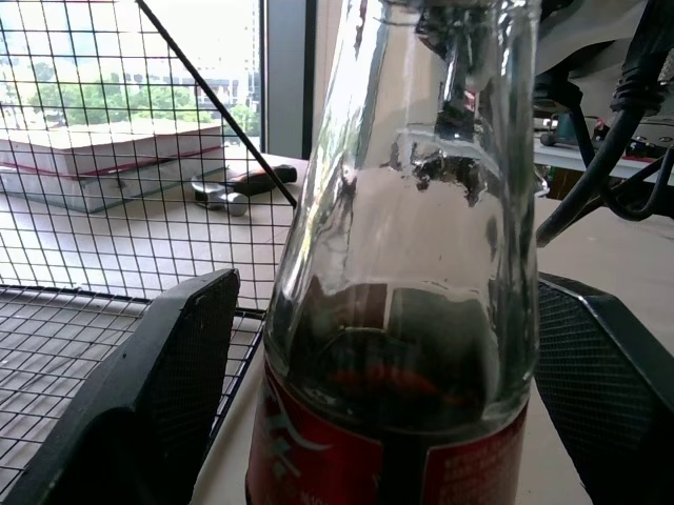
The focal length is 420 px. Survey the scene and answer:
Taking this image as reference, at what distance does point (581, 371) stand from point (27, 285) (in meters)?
0.322

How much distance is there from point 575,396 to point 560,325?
12 millimetres

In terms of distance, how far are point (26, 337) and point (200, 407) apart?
218 millimetres

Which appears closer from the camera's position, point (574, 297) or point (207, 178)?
point (574, 297)

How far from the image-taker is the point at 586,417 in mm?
69

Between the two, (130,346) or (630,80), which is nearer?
(130,346)

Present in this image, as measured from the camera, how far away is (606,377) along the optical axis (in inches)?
2.57

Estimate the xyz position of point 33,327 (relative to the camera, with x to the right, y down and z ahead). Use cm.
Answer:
(-17.5, 4.4, 23.7)

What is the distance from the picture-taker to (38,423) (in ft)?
0.580

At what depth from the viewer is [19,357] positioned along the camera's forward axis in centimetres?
21.4

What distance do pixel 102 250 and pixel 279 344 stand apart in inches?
12.18

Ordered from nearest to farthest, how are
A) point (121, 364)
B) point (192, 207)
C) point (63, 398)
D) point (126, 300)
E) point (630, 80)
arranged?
1. point (121, 364)
2. point (630, 80)
3. point (63, 398)
4. point (126, 300)
5. point (192, 207)

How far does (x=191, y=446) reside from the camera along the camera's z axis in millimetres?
69

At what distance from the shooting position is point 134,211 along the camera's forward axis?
408mm

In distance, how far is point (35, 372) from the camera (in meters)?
0.204

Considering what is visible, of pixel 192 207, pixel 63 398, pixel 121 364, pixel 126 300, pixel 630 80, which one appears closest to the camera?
pixel 121 364

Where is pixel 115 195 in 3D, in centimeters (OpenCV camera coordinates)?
(-22.4, -5.8, 41.8)

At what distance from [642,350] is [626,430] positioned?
0.040ft

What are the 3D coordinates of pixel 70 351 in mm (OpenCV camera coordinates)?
(-143, 53, 220)

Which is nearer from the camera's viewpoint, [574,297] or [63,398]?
[574,297]

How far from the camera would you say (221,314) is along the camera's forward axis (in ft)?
0.278

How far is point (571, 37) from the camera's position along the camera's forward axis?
143mm

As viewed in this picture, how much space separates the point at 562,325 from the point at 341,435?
1.72 inches
